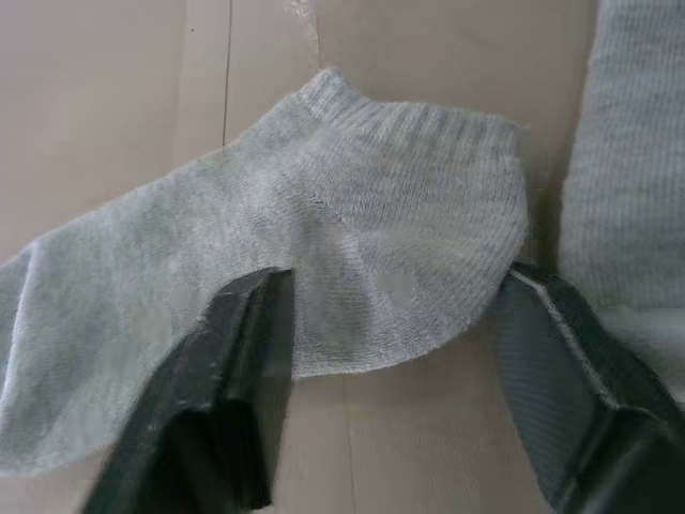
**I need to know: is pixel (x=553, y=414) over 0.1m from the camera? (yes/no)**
No.

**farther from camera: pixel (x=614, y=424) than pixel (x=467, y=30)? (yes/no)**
No.

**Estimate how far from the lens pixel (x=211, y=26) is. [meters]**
0.169

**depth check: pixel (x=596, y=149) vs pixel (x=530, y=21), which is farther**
pixel (x=530, y=21)

